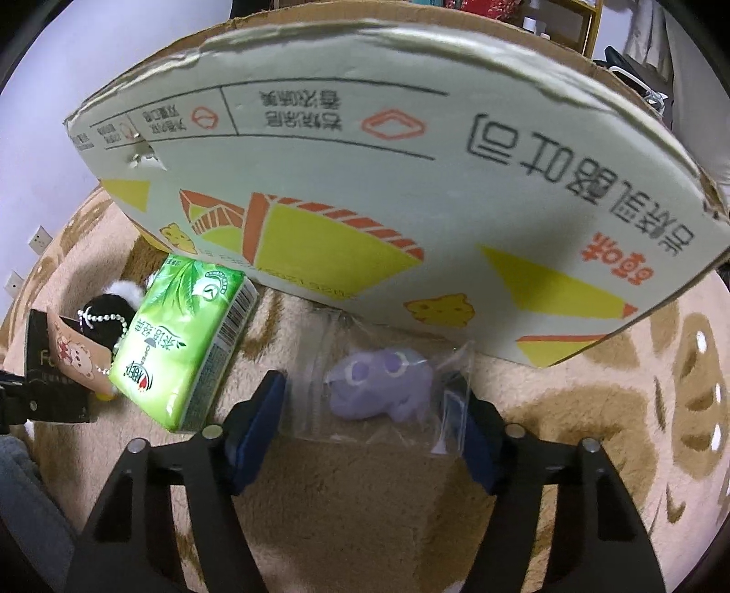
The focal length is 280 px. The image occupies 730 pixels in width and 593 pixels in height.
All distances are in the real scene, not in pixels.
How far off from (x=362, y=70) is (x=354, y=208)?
0.034 m

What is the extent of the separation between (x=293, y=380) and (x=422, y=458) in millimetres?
63

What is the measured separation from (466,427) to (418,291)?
5.1 centimetres

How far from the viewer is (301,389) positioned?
0.113 metres

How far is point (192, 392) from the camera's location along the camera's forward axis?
3.56 inches

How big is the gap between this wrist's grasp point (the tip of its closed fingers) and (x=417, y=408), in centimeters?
3.3

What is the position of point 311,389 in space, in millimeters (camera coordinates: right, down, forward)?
(-22, 36, 113)

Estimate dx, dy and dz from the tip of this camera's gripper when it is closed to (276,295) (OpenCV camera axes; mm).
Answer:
(-44, -40, 6)

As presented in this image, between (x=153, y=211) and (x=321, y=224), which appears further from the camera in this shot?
(x=153, y=211)

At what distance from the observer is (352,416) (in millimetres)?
105

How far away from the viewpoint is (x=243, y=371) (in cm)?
11.7

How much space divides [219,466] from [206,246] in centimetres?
9.2

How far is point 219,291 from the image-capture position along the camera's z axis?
104 millimetres

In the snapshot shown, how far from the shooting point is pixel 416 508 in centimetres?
8.9

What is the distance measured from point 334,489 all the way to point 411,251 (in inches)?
3.64

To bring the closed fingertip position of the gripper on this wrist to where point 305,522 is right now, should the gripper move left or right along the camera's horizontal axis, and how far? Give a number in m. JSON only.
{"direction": "left", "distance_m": 0.025}

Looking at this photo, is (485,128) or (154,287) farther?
(154,287)

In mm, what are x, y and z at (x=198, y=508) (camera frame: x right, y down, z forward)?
(-39, 49, 44)

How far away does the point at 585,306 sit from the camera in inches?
2.46

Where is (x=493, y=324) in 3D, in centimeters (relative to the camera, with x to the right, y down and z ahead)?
(4.5, 0.7, 9.0)

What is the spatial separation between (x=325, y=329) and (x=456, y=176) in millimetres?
94

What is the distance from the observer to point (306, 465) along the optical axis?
97mm

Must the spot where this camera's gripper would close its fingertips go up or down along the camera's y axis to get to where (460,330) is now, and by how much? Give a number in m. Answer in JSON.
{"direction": "up", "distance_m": 0.026}

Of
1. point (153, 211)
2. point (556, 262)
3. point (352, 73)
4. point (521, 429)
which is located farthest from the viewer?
point (153, 211)

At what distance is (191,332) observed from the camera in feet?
0.312

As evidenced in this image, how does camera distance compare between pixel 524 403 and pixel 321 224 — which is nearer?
pixel 321 224

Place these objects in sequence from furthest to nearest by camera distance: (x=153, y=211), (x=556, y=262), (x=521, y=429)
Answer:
(x=153, y=211) > (x=521, y=429) > (x=556, y=262)
